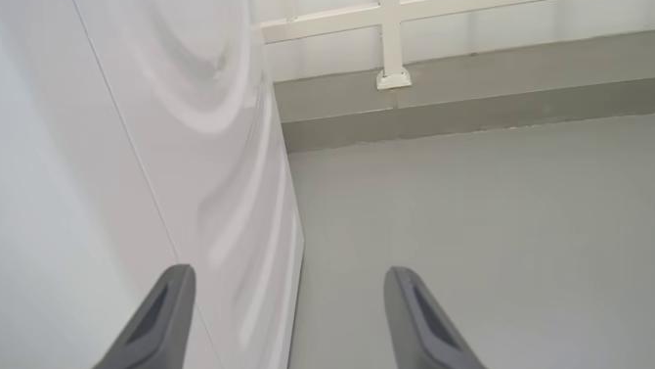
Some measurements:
1. Are the camera and the surface at (x=237, y=125) separated by more than 0.7 meters?
no
2. So how far away from us is the surface at (x=206, y=77) in this picture (meters)?
0.385
3. Give the 3D distance separating the surface at (x=237, y=125) and the surface at (x=206, y=77). (Unit: meters)
0.080
4. Camera distance of the surface at (x=458, y=103) (meters)?
1.028
